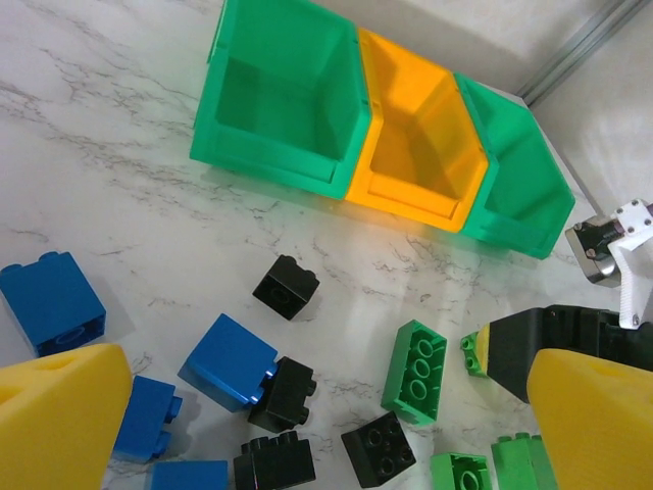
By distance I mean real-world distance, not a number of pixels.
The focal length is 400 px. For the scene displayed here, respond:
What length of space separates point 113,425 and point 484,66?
0.760 meters

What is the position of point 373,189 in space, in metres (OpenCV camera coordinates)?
(0.040, -0.044, 0.325)

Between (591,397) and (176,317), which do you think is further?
(176,317)

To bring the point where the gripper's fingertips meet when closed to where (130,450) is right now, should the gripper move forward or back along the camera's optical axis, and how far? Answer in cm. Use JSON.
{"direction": "forward", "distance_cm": 7.4}

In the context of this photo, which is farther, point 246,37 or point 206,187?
point 246,37

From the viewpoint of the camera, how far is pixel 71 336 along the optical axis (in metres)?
0.192

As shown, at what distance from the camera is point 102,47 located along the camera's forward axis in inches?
12.75

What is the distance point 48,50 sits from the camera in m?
0.297

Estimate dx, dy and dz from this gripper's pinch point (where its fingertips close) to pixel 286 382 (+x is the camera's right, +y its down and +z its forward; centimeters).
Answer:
(-2.2, 4.5, 11.9)

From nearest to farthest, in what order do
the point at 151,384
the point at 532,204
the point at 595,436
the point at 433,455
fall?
the point at 595,436 < the point at 151,384 < the point at 433,455 < the point at 532,204

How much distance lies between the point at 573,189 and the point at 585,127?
0.139m

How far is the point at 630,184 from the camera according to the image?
0.618m

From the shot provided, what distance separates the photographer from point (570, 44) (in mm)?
681

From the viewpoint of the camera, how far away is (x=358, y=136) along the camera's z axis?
11.99 inches

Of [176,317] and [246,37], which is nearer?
[176,317]

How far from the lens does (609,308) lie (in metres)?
0.478

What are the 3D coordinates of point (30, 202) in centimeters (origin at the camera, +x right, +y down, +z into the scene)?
(-17.4, -2.4, 23.3)

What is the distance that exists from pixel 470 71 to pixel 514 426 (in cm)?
58.9

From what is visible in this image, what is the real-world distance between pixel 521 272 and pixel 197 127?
35.8cm

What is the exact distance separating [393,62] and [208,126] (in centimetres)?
22.5

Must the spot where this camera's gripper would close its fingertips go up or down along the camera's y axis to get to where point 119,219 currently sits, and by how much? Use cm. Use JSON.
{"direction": "up", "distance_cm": 4.5}

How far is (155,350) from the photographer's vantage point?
8.76 inches

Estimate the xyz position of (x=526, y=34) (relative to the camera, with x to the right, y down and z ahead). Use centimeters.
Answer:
(33.1, -34.3, 64.8)

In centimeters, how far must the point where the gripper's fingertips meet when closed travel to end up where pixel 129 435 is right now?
12.6

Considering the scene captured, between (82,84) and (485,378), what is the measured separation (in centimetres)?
38.9

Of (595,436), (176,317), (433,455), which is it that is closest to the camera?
(595,436)

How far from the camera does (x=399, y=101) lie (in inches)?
17.05
